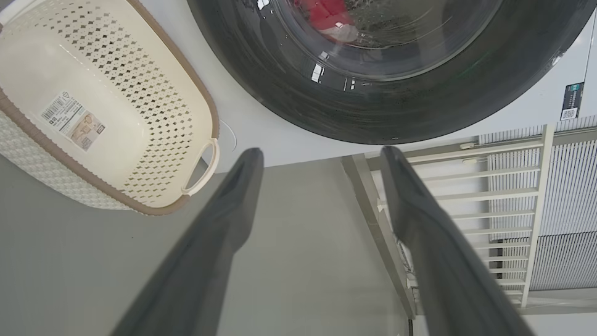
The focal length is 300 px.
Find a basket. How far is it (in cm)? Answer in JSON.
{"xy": [81, 94], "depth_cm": 46.3}
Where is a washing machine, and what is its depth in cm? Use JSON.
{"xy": [415, 20], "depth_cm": 46.1}
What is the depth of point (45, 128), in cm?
40.6
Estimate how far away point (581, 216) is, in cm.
203.3
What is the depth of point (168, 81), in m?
0.51
